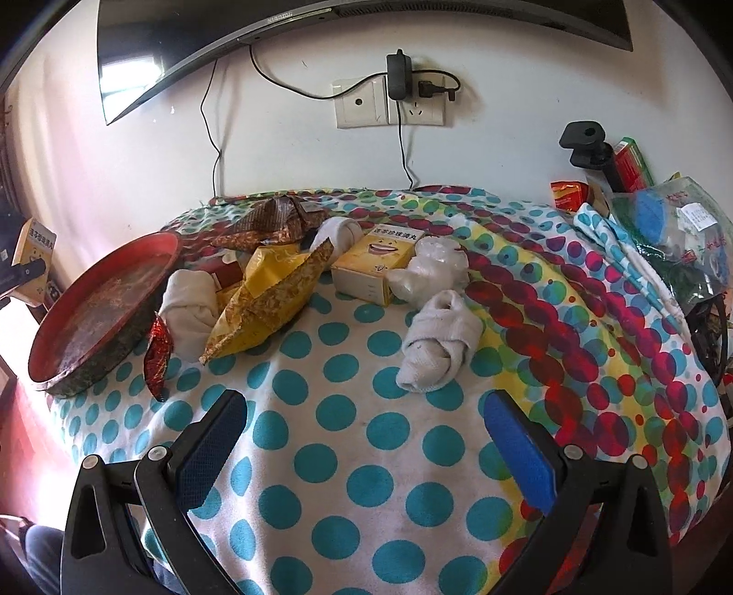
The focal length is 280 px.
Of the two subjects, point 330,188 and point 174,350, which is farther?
point 330,188

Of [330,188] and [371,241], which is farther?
[330,188]

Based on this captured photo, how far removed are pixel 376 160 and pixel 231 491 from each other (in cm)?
46.4

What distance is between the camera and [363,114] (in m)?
0.358

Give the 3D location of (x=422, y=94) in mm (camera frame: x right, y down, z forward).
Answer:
(80, -309, 308)

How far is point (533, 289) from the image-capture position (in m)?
0.227

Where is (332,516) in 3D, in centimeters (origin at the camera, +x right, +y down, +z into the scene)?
(-1.7, 10.4, 11.5)

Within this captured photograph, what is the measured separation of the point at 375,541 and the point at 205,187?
66.2 cm

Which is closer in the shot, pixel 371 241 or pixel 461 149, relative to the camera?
pixel 371 241

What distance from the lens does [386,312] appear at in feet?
0.735

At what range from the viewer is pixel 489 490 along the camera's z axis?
0.115 meters

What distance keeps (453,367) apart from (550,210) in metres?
0.335

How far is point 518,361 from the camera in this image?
0.173 m

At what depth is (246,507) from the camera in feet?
0.382

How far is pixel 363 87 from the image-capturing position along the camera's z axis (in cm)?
32.7

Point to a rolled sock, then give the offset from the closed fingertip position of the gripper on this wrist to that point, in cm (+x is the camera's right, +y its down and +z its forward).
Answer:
(438, 346), offset (4.0, -1.7, 2.6)

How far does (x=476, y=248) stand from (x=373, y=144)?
25.2cm

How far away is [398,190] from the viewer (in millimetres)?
442
